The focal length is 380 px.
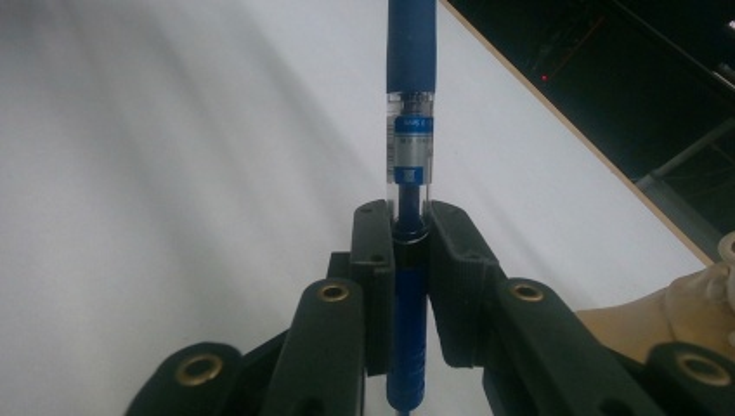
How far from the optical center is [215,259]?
0.13 meters

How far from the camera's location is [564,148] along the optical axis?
358 mm

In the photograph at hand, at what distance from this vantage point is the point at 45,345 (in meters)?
0.10

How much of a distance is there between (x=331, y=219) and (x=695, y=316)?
134 mm

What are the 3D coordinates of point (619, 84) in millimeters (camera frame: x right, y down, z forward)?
(1048, -516, 1558)

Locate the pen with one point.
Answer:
[409, 111]

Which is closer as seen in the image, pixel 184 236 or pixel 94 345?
pixel 94 345

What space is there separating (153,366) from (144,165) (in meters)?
0.08

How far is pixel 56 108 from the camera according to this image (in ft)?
0.46

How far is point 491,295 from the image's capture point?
68 millimetres

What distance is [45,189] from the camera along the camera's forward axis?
0.12 metres

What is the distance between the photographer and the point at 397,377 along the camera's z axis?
0.10 m

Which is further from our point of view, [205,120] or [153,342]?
[205,120]

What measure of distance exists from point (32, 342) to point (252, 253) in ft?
0.21

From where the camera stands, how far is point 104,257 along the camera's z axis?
116 millimetres

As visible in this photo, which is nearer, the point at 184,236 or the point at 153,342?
the point at 153,342

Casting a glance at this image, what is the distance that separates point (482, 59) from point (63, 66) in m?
0.38

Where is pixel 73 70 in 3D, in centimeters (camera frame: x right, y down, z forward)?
(-12.3, -5.7, 15.5)
